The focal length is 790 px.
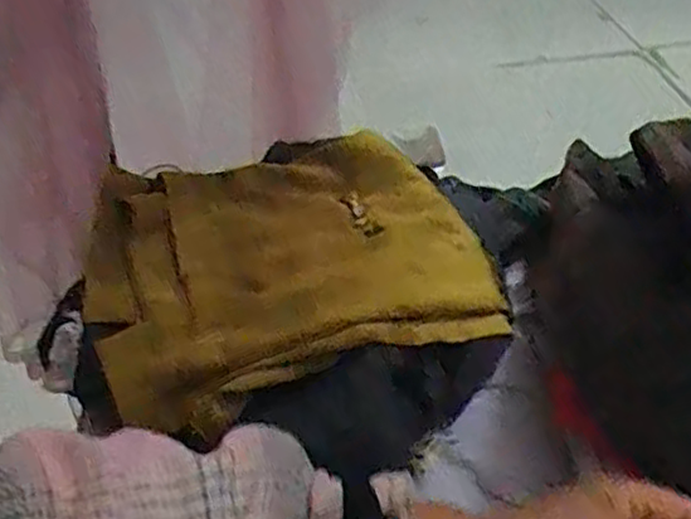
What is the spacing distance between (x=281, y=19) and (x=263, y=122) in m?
0.243

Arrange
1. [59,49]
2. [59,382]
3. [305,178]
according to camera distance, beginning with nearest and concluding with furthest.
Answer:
[59,49] < [59,382] < [305,178]

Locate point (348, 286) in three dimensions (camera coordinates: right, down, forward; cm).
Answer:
(0.2, 1.9, 56.0)

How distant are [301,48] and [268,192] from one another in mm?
290

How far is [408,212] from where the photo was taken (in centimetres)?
64.3

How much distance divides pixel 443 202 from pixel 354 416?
222 millimetres

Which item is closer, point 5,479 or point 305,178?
point 5,479

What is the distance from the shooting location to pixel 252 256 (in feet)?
2.084

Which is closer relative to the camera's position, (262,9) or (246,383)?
(246,383)

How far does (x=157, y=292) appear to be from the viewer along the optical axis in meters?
0.636

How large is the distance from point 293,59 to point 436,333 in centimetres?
50.0

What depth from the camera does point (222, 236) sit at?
0.641 metres

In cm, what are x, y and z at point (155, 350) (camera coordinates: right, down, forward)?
(-14.4, 6.9, 59.7)

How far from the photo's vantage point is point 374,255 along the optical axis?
0.613m

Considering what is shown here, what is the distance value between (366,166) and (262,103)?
328 millimetres

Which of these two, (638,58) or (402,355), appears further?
(638,58)

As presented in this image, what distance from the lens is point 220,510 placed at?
345 mm

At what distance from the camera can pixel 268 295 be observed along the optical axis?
0.590 metres

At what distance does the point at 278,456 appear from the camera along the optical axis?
0.364 meters

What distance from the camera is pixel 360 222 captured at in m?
0.649

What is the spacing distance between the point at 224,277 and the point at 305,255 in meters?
0.069

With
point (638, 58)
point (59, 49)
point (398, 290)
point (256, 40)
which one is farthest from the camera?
point (638, 58)

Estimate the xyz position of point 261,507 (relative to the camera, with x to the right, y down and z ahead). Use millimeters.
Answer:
(-37, 109, 347)
